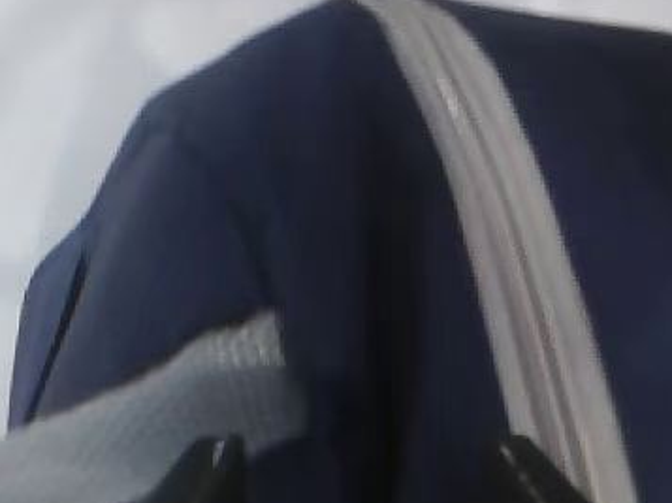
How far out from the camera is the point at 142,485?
0.123 meters

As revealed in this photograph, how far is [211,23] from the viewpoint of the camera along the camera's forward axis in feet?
1.191

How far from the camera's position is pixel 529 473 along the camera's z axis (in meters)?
0.102

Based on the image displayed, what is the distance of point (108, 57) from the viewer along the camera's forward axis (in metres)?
0.355

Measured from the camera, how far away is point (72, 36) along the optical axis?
0.356 metres

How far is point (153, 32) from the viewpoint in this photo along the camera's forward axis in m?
0.359

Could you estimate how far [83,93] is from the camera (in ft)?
1.151

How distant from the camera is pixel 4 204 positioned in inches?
13.27

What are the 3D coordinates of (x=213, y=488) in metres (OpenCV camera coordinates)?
(-0.013, 0.026, 0.100)

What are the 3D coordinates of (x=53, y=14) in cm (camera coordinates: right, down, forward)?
(-10.8, -9.0, 35.7)

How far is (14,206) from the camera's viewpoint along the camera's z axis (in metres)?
0.337
